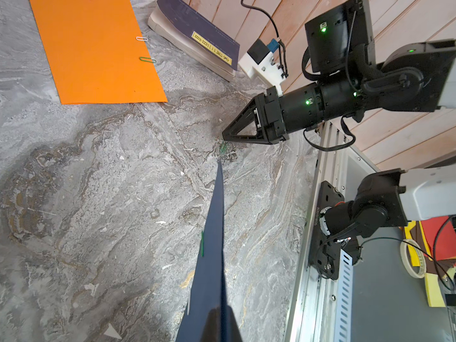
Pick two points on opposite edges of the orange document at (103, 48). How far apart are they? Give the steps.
True span ≈ 14.2 cm
Endpoints: (50, 65), (136, 39)
Span in the image = √((136 − 50)² + (65 − 39)²) = 90 px
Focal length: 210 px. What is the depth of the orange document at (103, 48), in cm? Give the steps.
Depth = focal length × true span ÷ span in the image = 210 × 14.2 ÷ 90 = 33.1 cm
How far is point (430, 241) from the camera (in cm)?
59.4
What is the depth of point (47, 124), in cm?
26.0
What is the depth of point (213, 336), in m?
0.074
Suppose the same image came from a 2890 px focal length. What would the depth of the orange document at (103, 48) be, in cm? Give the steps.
Depth = focal length × true span ÷ span in the image = 2890 × 14.2 ÷ 90 = 456.0 cm
